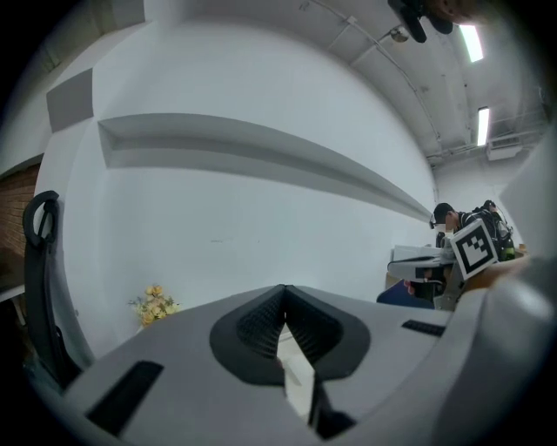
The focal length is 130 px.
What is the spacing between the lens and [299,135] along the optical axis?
0.47 metres

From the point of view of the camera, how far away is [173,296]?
0.40m

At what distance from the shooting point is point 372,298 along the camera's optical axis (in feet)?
2.97

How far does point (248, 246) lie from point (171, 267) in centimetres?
32.5

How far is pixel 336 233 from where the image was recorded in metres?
0.74

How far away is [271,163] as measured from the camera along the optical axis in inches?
23.44

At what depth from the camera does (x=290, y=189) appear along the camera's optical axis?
630mm

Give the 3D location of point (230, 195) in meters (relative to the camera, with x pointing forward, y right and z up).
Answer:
(0.520, -0.206, 0.112)

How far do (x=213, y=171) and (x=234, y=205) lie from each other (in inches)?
6.71

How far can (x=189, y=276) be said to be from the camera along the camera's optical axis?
0.44 meters

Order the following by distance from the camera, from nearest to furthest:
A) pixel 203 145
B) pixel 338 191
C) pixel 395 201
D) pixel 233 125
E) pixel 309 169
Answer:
pixel 233 125 < pixel 203 145 < pixel 309 169 < pixel 338 191 < pixel 395 201

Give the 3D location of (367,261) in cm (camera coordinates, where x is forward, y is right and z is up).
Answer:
(86.3, 66.4, -29.7)

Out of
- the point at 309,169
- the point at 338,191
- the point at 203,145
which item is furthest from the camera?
the point at 338,191

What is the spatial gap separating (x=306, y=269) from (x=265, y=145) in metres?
0.63

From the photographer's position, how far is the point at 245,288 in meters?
0.52

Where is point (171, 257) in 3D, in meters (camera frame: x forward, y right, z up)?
(0.416, -0.422, -0.136)

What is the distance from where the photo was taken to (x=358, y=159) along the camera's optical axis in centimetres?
61.9

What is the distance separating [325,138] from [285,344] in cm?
106.2

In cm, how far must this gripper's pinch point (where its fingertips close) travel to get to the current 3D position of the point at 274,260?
48.7

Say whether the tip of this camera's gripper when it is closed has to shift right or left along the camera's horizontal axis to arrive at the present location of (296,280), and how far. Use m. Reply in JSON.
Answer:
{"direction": "right", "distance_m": 0.075}

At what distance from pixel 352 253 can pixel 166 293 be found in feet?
3.36

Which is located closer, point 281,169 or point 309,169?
point 281,169

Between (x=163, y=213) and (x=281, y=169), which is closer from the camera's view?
(x=163, y=213)

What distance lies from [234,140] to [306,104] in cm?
39.2

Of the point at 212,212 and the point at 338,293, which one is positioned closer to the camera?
the point at 212,212

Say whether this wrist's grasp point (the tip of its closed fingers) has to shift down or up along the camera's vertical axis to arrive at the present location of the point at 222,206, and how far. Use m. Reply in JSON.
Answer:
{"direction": "up", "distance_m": 0.120}

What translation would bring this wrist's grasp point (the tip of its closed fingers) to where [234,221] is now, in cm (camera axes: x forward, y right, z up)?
(41.3, -19.4, 5.7)
